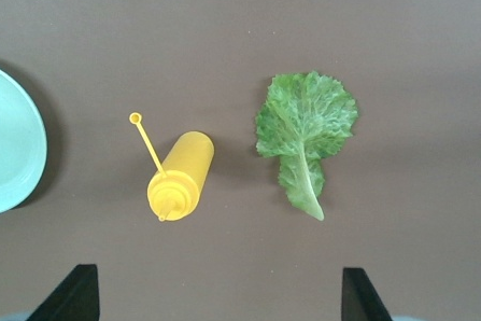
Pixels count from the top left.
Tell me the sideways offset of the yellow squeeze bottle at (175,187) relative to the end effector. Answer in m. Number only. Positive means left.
0.053

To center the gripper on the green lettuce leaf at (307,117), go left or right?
right

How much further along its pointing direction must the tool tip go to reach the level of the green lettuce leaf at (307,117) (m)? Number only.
0.324

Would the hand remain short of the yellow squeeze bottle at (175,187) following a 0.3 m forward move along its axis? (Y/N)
N

